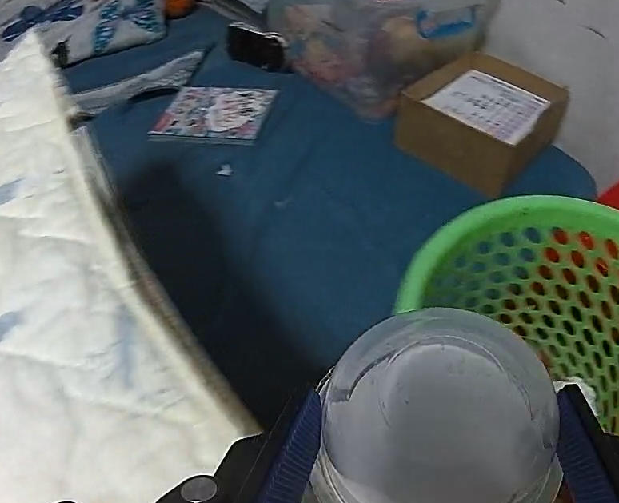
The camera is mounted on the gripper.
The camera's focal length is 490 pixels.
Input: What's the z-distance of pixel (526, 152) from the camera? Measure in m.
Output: 0.725 meters
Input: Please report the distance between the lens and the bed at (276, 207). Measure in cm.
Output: 73.0 centimeters
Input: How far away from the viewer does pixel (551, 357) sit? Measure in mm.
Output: 429 millimeters
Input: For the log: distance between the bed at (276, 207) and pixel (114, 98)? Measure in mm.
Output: 516 millimeters
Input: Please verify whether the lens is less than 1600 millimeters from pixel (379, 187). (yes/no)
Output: yes
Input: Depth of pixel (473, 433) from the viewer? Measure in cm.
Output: 10.0 centimeters
